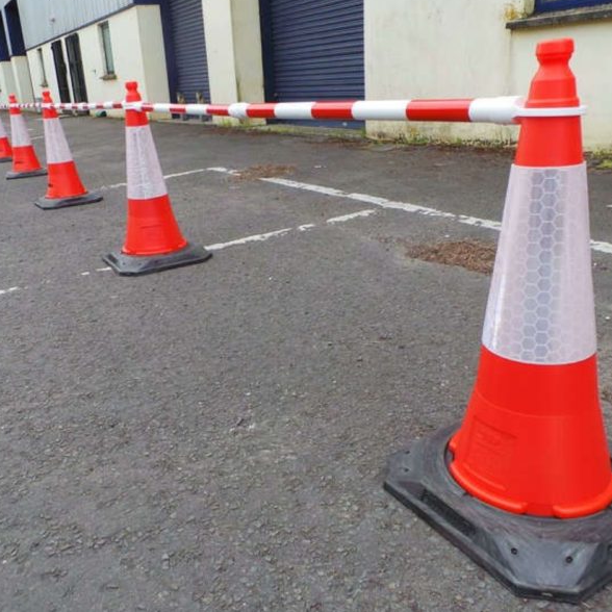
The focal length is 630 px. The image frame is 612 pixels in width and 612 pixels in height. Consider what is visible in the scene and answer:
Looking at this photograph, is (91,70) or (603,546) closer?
(603,546)

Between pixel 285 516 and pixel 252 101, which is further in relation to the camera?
pixel 252 101

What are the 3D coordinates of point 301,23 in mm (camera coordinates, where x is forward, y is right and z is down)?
(12046, -89, -5406)

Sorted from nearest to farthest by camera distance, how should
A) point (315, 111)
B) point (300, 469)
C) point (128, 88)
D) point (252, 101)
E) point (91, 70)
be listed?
point (300, 469)
point (315, 111)
point (128, 88)
point (252, 101)
point (91, 70)

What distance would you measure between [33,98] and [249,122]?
75.5 ft

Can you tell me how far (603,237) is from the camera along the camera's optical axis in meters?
4.33

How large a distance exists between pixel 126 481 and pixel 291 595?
749mm

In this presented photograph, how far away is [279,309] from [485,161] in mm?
4660

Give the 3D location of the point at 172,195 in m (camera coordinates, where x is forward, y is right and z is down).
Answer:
(6.83, -1.45, -1.20)

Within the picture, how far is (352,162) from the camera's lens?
26.3ft

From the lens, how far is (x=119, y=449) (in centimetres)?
227

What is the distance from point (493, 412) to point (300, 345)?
4.39ft

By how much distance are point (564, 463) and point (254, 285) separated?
8.01 ft

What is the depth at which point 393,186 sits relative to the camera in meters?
6.41

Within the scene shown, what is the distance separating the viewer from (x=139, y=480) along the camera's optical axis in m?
2.09

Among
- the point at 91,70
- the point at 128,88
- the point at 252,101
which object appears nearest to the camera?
the point at 128,88

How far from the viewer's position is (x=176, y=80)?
694 inches

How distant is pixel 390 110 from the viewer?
91.3 inches

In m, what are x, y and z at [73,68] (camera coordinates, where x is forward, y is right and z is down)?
(23.23, -8.58, -8.77)

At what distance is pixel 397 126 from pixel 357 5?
2.65 m

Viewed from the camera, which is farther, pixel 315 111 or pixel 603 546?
pixel 315 111

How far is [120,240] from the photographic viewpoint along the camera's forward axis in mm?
5119

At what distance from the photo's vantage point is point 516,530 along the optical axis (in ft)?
5.57
